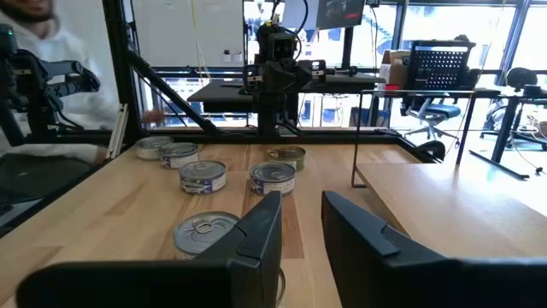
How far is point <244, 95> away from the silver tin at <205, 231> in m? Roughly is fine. ~0.84 m.
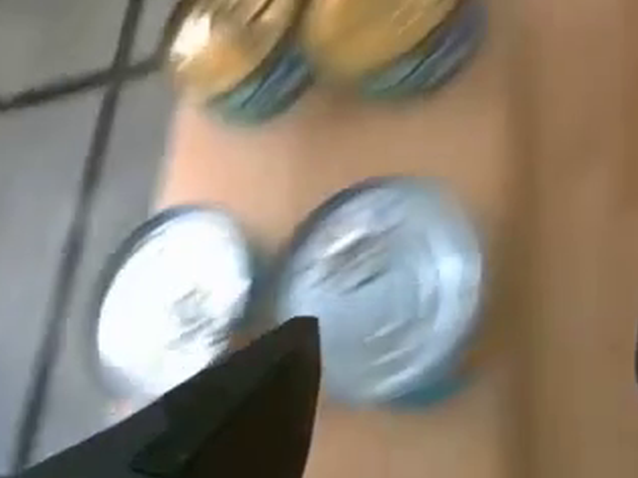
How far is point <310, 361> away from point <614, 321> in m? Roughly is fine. ~0.20 m.
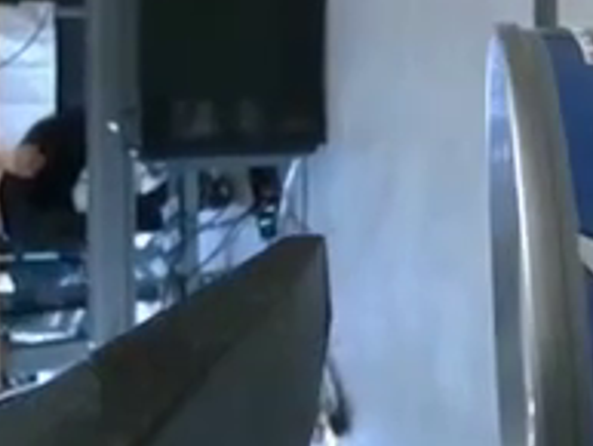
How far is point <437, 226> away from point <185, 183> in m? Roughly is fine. ~1.18 m.
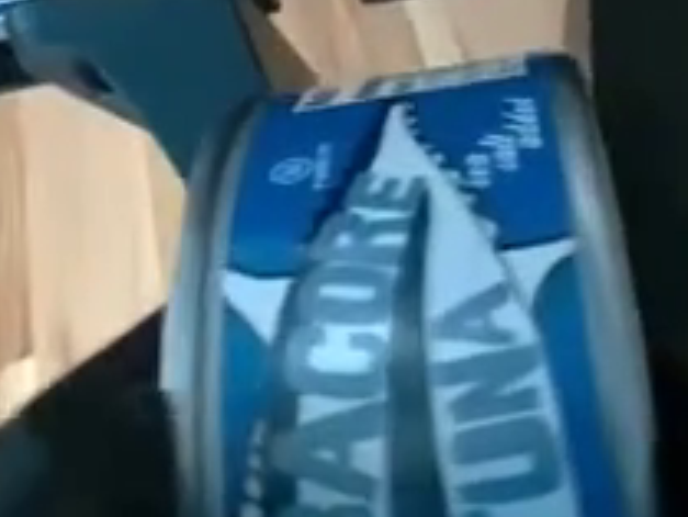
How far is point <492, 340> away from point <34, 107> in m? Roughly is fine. ~0.29 m.
